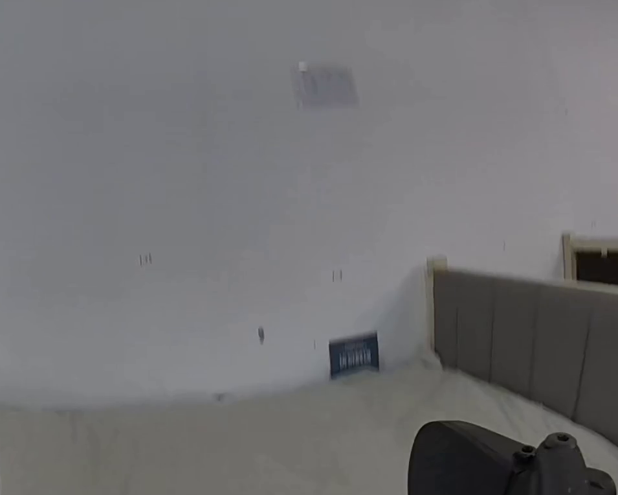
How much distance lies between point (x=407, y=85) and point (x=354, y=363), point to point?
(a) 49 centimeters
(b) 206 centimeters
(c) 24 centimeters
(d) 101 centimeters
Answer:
(d)
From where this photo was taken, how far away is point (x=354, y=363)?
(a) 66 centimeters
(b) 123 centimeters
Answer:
(b)
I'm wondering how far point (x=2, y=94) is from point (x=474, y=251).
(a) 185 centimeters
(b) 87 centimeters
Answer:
(a)
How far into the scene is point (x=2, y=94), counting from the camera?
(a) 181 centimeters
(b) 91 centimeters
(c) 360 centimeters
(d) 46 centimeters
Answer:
(b)
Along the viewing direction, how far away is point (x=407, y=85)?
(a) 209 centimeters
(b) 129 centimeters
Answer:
(b)
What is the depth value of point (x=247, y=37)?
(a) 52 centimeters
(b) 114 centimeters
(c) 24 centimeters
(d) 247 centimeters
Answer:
(b)
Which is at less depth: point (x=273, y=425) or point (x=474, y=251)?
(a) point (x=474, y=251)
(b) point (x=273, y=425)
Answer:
(b)
